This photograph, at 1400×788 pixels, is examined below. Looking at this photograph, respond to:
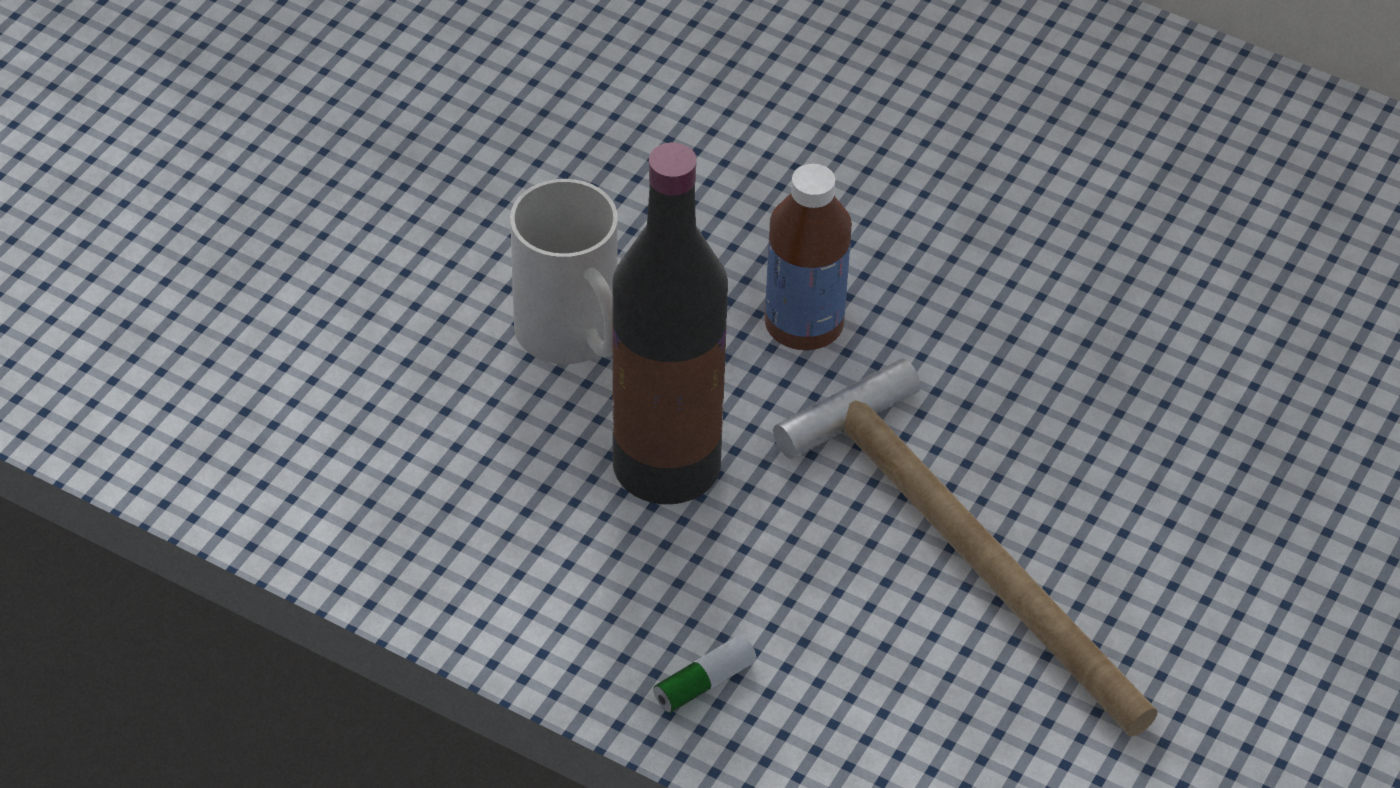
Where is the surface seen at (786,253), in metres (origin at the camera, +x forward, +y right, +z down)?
(2.301, 0.061, -0.098)

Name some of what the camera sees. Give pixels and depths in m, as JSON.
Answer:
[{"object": "mug", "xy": [564, 270], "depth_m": 2.282}, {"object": "bottle", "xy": [808, 262], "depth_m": 2.300}]

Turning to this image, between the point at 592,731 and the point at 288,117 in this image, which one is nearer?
the point at 592,731

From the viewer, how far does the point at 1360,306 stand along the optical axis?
241.0 centimetres

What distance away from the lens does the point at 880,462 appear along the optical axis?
7.492ft

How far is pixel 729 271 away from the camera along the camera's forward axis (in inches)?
95.27

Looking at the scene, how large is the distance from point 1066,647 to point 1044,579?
77 millimetres

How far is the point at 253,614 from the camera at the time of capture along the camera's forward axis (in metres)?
1.67

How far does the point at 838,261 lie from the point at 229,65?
0.55 m

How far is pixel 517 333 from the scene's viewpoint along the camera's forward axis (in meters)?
2.37

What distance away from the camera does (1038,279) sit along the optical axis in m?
2.42

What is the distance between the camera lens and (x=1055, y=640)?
218.1cm

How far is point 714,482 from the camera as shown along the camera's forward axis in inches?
90.13

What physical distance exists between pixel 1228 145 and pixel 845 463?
440 mm

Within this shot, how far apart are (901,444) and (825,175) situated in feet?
0.64

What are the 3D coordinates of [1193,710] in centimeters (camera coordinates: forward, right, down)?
(217.2, 32.6, 20.9)

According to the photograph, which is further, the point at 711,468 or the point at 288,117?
the point at 288,117

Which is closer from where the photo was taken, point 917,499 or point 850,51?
point 917,499
